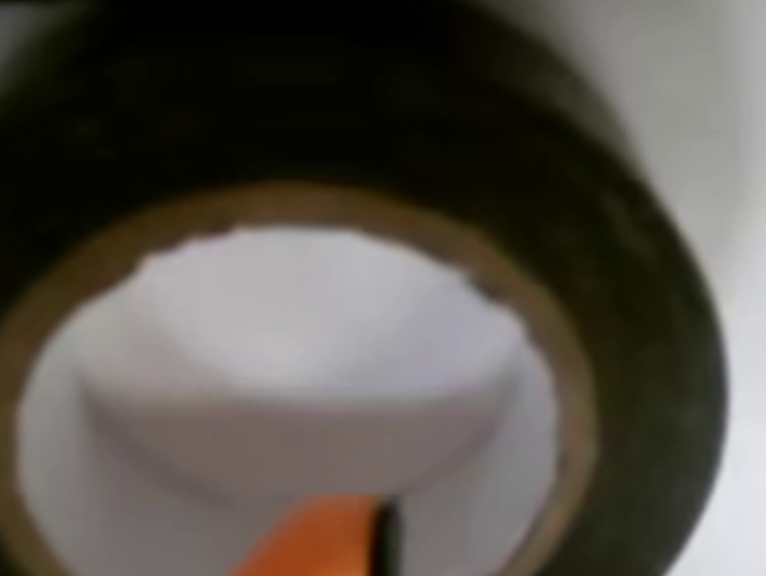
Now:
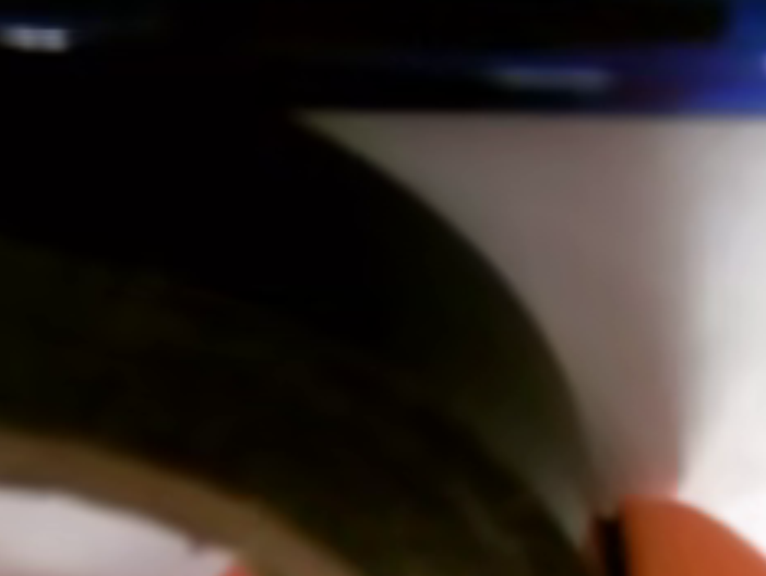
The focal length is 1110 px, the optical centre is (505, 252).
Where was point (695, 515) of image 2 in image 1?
hidden
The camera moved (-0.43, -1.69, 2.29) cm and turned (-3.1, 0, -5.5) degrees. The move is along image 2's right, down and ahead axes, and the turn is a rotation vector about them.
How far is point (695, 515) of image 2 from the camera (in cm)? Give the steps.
Match in image 1: hidden, so can't triangulate
Depth ≈ 7.3 cm
